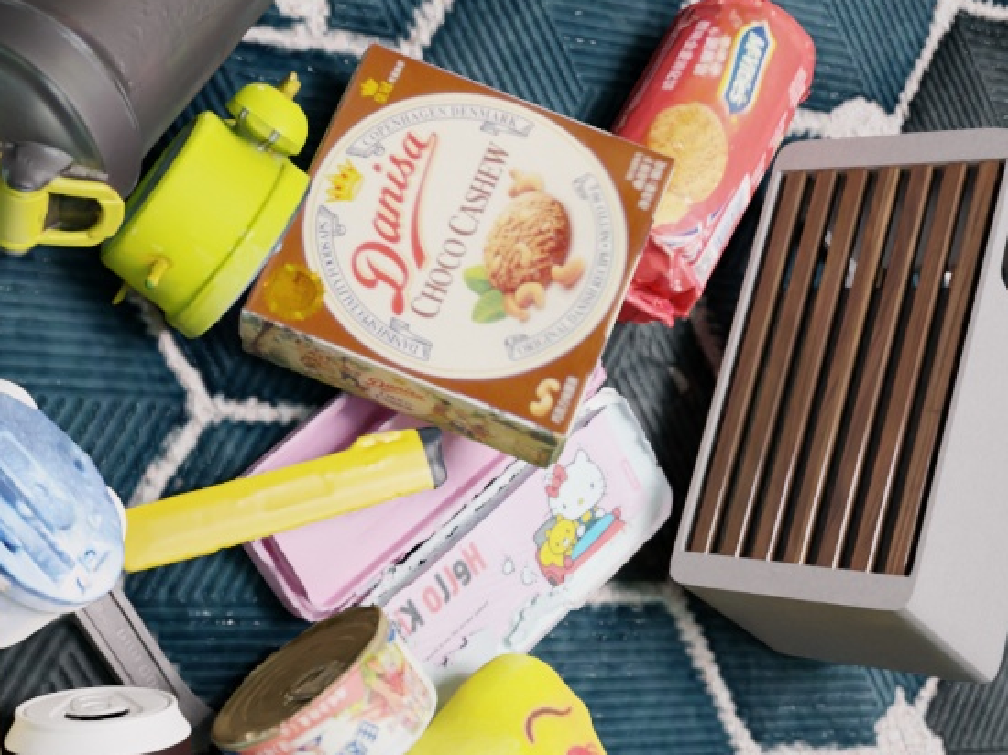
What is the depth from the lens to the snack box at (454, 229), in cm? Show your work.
Opposite edges: (305, 193), (619, 314)
Actual span across the view ≈ 14.4 cm
Span in the image = √((619 − 305)² + (314 − 193)²) = 337 px
Focal length ≈ 1680 px
Distance = focal length × actual span ÷ span in the image = 1680 × 14.4 ÷ 337 = 71.8 cm
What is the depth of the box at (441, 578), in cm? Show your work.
Opposite edges: (287, 606), (650, 446)
Actual span across the view ≈ 18.0 cm
Span in the image = √((650 − 287)² + (606 − 446)²) = 397 px
Distance = focal length × actual span ÷ span in the image = 1680 × 18.0 ÷ 397 = 76.2 cm
